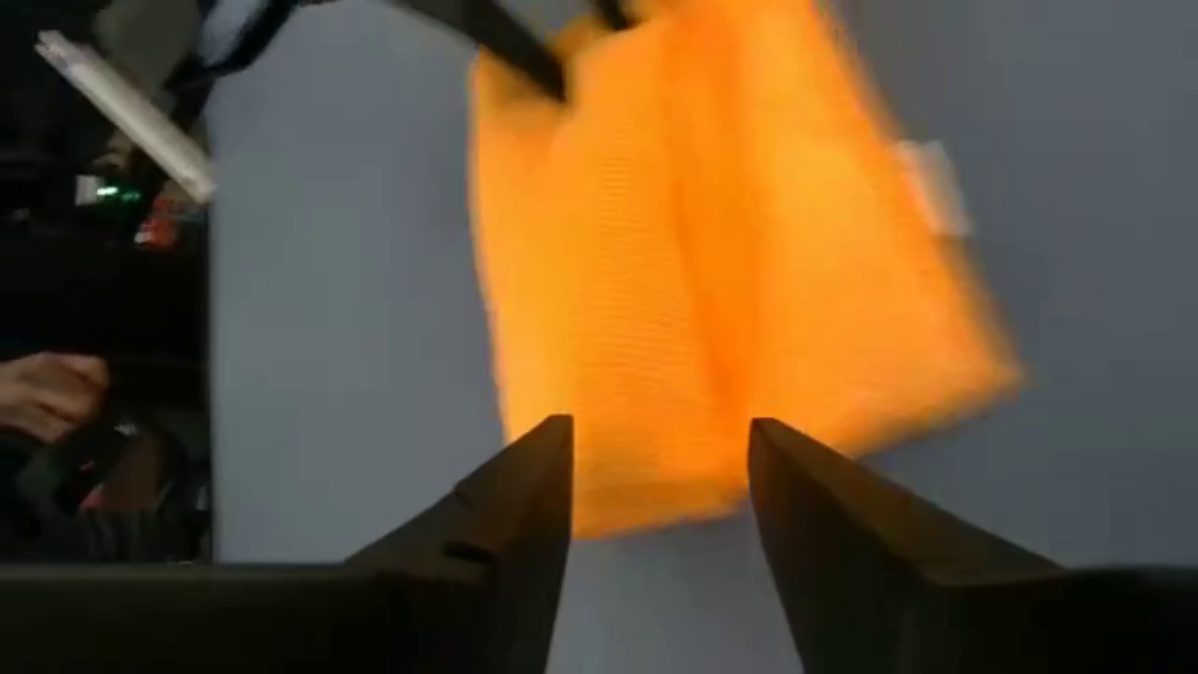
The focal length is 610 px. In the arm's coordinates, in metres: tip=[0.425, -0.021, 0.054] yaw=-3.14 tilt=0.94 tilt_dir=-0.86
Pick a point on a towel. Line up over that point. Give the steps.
Towel: pixel (693, 281)
Going straight down, the gripper lands at: (793, 465)
Offset right in the image ≈ -0.016 m
Offset up in the image ≈ 0.048 m
Image right, in the arm's axes = (cos(yaw), sin(yaw)) = (cos(-3.14), sin(-3.14)) = (-1.000, -0.002)
Image up, in the arm's axes = (-sin(yaw), cos(yaw)) = (0.002, -1.000)
Move = offset right · image right + offset up · image up = -0.016 · (-1.000, -0.002) + 0.048 · (0.002, -1.000) = (0.016, -0.048) m
New position = tip + move = (0.425, -0.021) + (0.016, -0.048) = (0.441, -0.069) m
Distance to move = √(0.016² + (-0.048)²) = 0.051 m
Lined up before moving (within 0.02 m)? 0.051 ≥ 0.02, so no
